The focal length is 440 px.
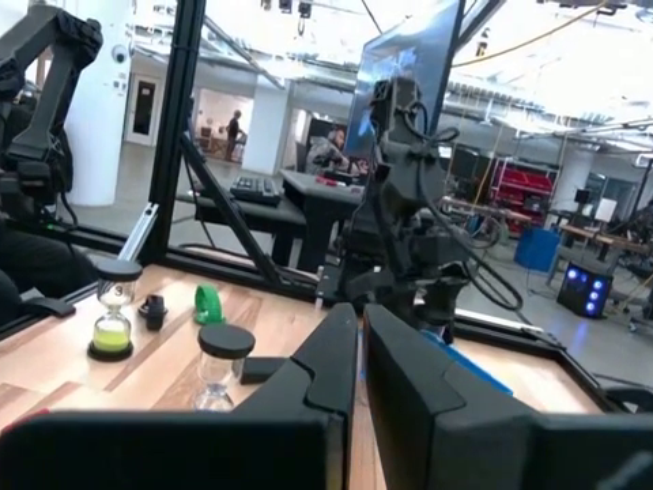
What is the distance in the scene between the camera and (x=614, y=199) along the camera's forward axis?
172.46 inches

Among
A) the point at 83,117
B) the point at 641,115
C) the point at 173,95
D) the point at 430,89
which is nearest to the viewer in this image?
the point at 173,95

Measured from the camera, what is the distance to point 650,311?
13.468 feet

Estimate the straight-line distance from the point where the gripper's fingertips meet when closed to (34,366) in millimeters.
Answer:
437

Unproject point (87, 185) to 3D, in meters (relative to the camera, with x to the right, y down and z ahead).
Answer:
(-1.906, -0.472, 3.479)

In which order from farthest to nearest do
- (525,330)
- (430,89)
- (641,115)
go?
(641,115) → (430,89) → (525,330)

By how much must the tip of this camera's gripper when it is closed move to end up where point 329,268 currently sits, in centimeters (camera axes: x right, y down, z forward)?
(-0.2, 2.6, 74.1)

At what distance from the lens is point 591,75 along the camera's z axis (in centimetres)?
414.8

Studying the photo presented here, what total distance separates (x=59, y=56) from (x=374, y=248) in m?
0.630

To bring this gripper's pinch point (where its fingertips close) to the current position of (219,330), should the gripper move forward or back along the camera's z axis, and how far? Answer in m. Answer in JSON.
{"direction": "forward", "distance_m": 0.256}

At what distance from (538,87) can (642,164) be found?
4.157 ft

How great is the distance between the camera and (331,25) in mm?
4192

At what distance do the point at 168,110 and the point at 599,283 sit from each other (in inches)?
167.65

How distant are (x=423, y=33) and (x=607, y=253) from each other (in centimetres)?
409.2

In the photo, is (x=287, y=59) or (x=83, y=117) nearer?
(x=83, y=117)

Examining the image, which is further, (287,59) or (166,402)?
(287,59)

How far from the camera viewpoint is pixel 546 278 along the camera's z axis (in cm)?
459.9

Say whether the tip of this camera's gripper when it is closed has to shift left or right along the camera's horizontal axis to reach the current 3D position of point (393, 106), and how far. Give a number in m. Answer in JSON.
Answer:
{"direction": "right", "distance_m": 0.092}

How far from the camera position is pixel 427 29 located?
113.2 cm

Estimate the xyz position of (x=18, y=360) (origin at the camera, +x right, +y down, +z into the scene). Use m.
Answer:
(-0.302, 0.113, 0.423)

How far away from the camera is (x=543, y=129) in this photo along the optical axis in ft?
14.235

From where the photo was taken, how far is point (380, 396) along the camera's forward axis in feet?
0.283

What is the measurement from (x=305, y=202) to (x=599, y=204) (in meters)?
4.154

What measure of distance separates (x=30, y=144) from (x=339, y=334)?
841 millimetres

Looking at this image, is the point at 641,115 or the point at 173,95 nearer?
the point at 173,95

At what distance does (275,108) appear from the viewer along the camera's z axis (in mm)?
4418

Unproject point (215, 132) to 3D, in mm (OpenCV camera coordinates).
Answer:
(-1131, -1142, 4492)
